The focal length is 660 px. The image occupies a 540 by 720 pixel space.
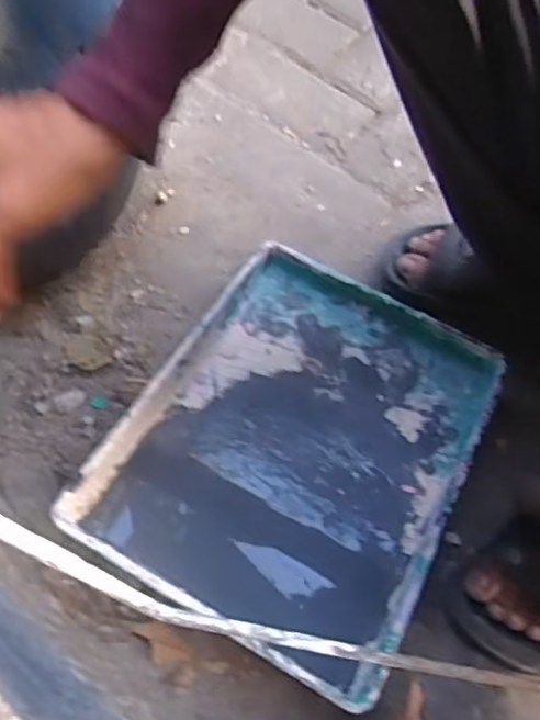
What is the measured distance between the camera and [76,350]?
0.679 meters

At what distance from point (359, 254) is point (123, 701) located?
49.5cm

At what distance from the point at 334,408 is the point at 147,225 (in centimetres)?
31.0

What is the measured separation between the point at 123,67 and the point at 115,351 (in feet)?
1.314

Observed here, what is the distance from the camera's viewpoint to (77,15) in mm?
458

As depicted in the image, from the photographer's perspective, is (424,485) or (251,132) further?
(251,132)

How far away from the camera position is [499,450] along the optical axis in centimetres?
64.8

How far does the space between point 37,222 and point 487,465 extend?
48.4cm

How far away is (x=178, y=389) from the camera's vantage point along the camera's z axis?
63.2cm

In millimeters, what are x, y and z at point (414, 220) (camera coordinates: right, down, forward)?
(169, -164, 771)

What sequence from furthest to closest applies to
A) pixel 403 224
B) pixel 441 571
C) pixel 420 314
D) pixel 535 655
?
pixel 403 224
pixel 420 314
pixel 441 571
pixel 535 655

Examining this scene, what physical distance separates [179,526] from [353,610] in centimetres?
16.5

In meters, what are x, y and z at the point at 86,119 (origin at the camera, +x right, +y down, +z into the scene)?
(-0.088, -0.115, 0.315)

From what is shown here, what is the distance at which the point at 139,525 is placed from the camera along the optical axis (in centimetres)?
57.7

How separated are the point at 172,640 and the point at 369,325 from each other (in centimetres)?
35.0

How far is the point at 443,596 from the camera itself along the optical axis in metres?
0.578

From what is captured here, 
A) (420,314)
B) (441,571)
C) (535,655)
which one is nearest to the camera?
(535,655)

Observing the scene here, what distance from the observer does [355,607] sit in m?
0.554

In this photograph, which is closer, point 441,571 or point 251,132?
point 441,571

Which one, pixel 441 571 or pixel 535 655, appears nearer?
pixel 535 655

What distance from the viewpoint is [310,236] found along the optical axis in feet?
2.470

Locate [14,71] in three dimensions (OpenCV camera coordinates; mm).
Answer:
(-172, -195, 446)

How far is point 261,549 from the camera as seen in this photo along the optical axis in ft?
1.892
